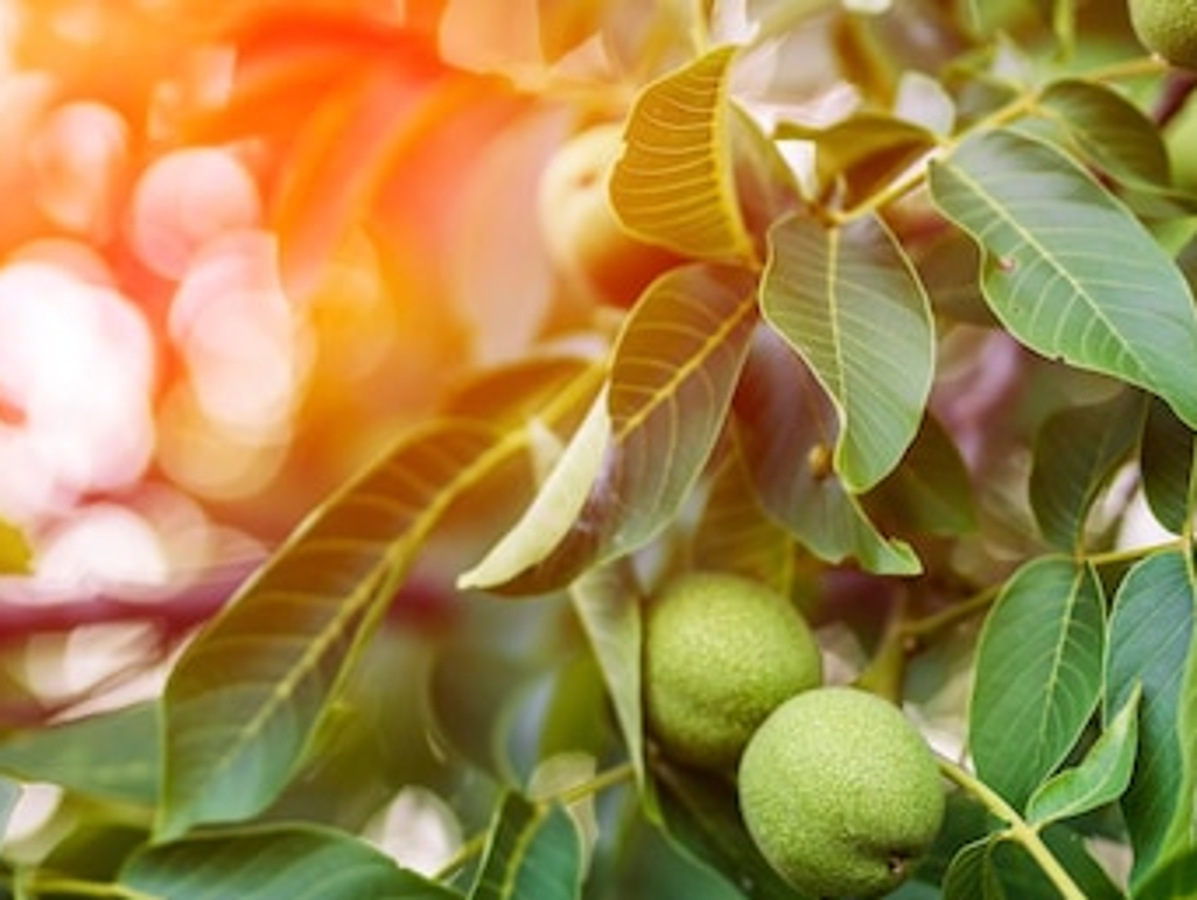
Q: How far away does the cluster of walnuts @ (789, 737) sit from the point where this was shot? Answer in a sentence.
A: The estimated depth of the cluster of walnuts @ (789, 737) from the camera is 649 millimeters.
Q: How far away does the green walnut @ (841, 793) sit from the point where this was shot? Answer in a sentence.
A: The estimated depth of the green walnut @ (841, 793) from the camera is 631 millimeters.
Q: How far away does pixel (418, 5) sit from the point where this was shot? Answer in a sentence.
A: The estimated depth of pixel (418, 5) from the camera is 943 millimeters.
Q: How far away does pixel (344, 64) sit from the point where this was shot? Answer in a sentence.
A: The estimated depth of pixel (344, 64) from the camera is 962 millimeters.
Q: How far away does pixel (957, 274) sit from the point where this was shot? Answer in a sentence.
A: The estimated depth of pixel (957, 274) from the camera is 727 millimeters.
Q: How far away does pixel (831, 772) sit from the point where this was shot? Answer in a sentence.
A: The estimated depth of pixel (831, 772) from the camera is 635 millimeters.
